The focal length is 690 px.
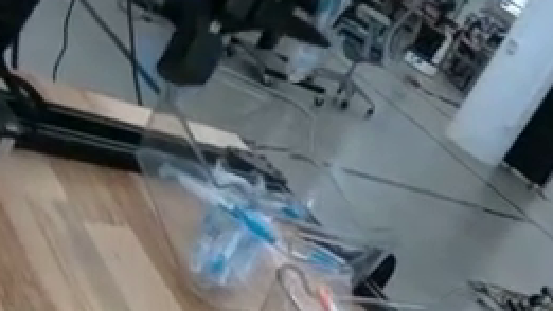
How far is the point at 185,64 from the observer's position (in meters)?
0.465

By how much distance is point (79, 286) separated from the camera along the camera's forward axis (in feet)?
1.680

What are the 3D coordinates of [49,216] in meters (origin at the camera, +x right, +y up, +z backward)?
(-0.173, -0.050, -0.577)

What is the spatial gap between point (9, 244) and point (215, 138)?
374mm

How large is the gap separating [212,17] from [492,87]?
526.8 centimetres

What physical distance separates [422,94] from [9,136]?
213.04 inches

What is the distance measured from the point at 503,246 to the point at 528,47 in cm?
167.6

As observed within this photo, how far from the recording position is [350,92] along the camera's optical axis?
5.920 metres

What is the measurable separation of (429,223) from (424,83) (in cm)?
188.5

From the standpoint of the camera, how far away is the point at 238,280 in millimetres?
593

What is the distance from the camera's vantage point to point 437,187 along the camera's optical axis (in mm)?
5051

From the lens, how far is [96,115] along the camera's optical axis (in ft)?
2.489

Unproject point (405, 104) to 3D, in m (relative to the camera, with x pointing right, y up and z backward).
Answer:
(1.103, 0.435, -5.860)

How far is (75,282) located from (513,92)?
526.3 cm

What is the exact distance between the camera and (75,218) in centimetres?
59.6

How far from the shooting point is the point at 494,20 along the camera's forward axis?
5.657 m

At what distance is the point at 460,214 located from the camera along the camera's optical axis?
15.709ft

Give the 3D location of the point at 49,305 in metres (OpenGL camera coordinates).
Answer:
(-0.146, -0.100, -0.478)
